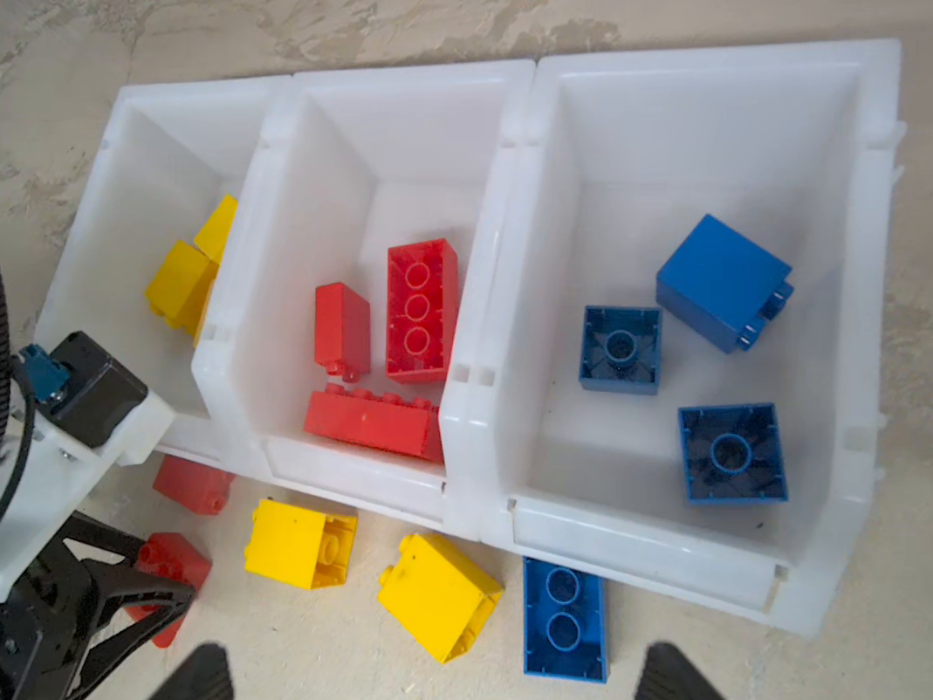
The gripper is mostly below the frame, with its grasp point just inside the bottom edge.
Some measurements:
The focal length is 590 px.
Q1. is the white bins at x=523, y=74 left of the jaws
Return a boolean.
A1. false

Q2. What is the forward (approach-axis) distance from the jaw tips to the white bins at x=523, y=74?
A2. 0.198 meters

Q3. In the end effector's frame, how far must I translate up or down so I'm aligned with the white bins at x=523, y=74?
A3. 0.076 meters up

